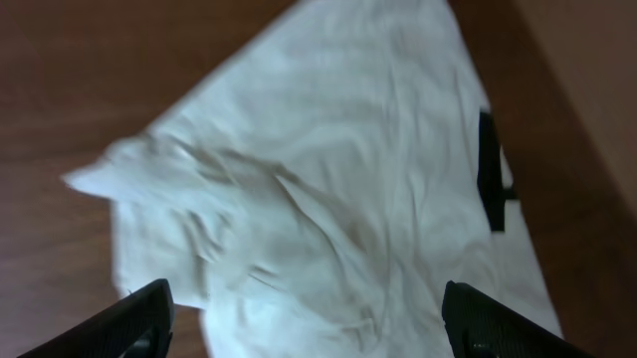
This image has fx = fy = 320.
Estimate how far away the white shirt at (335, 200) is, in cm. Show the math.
Real size ≈ 26.0 cm
Edge pixels: (113, 271), (499, 148)
Size in the image = √((499 − 113)² + (271 − 148)²) = 405 px
Distance = focal length × real size / size in the image = 320 × 26.0 / 405 = 20.5 cm
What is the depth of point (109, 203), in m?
0.171
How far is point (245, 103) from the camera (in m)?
0.196
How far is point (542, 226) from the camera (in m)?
0.231
